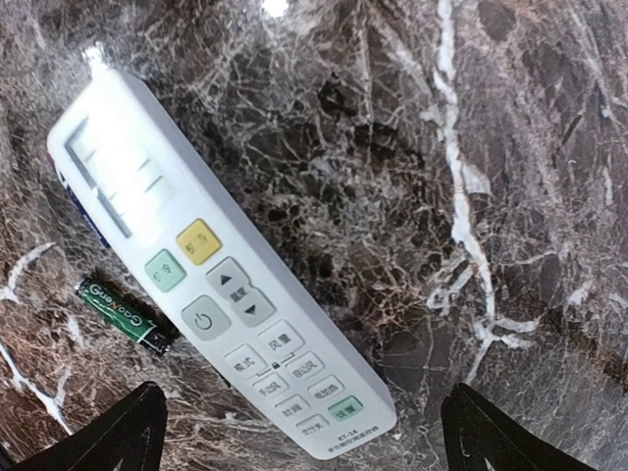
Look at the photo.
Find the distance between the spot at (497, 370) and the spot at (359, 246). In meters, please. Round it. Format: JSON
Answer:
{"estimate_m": 0.08}
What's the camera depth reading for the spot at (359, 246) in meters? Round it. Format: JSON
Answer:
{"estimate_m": 0.11}
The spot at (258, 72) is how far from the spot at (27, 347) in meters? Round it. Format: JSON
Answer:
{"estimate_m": 0.17}
